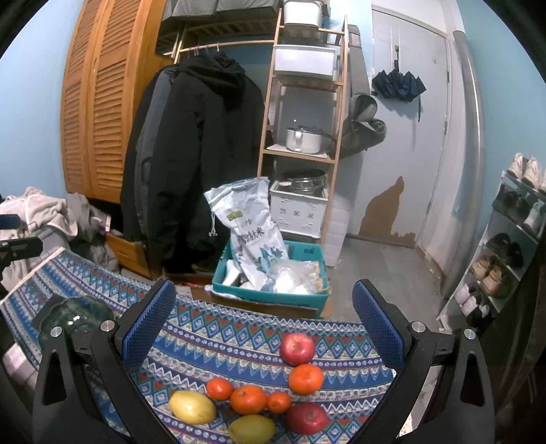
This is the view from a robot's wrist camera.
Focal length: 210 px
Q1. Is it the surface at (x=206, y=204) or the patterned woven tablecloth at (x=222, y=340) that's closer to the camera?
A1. patterned woven tablecloth at (x=222, y=340)

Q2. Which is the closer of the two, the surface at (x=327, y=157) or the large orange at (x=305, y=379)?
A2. large orange at (x=305, y=379)

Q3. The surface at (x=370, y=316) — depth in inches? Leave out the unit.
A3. 3.4

